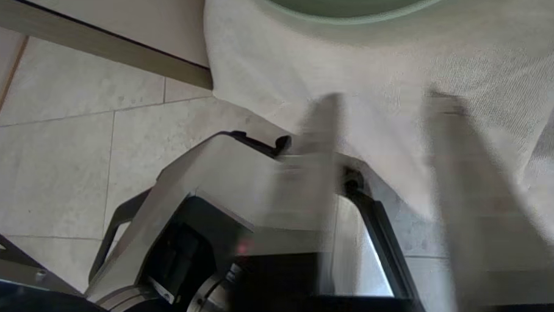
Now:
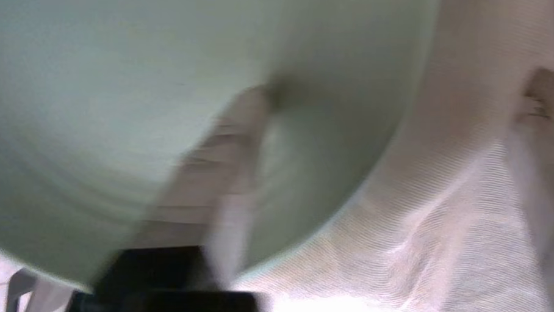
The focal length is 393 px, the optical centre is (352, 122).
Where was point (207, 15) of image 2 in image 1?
out of view
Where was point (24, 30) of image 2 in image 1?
out of view
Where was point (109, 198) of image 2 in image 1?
out of view
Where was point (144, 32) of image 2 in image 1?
out of view
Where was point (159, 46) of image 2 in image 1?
out of view
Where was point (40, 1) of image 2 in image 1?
out of view
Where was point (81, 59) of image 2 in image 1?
out of view
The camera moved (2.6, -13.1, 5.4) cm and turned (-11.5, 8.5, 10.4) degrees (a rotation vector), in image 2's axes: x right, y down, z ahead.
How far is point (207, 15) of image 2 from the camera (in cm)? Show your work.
Match in image 1: out of view, so can't triangulate
Depth: about 11.5 cm
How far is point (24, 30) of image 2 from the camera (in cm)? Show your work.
Match in image 1: out of view, so can't triangulate
Depth: about 11.9 cm
